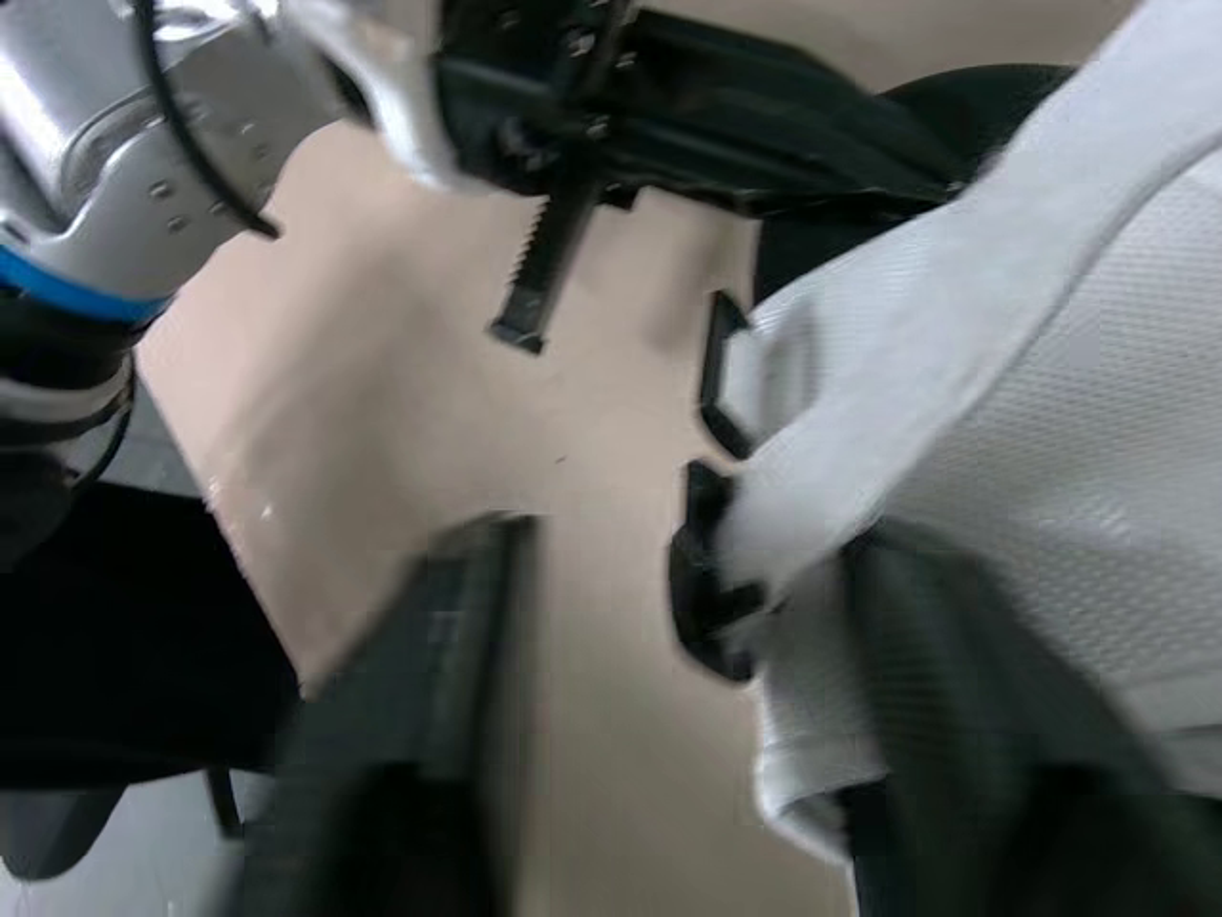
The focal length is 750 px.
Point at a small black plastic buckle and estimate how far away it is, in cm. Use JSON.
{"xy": [701, 610], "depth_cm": 8.9}
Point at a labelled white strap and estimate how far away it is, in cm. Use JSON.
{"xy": [812, 362], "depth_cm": 14.0}
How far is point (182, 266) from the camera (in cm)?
20.7
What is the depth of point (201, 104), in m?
0.175
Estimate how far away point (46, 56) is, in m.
0.175
